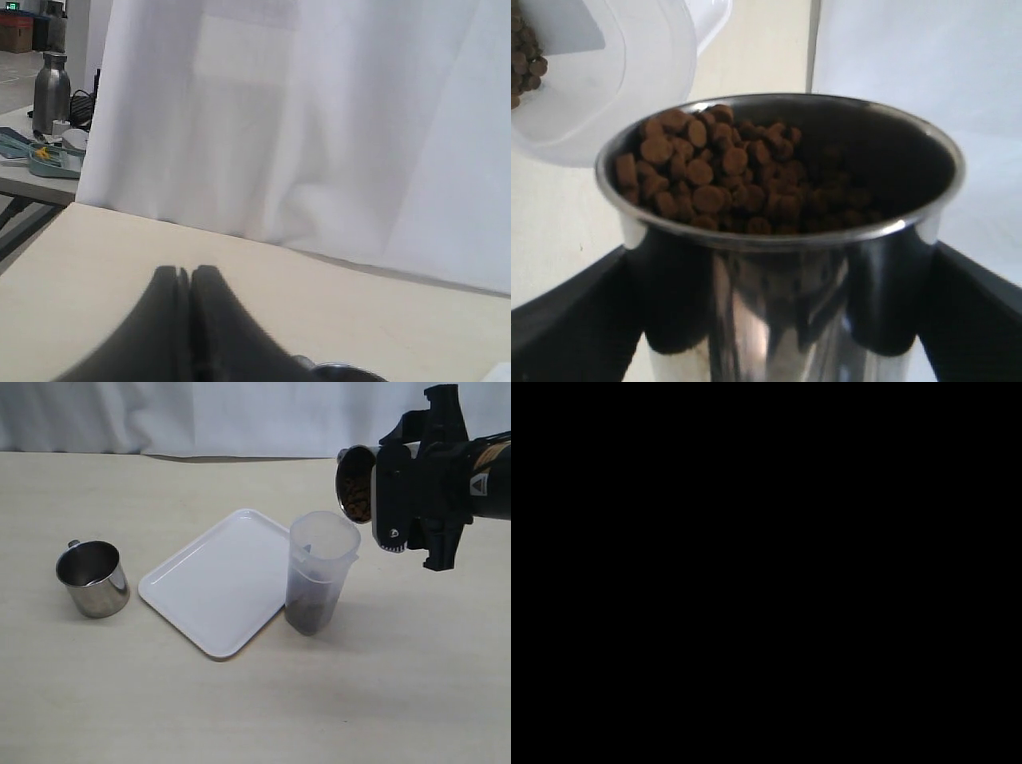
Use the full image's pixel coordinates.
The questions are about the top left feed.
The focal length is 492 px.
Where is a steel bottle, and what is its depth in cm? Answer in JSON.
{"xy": [50, 93], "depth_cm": 114.9}
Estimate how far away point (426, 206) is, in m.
0.655
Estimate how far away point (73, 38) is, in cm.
284.8
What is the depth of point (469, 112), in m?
0.625
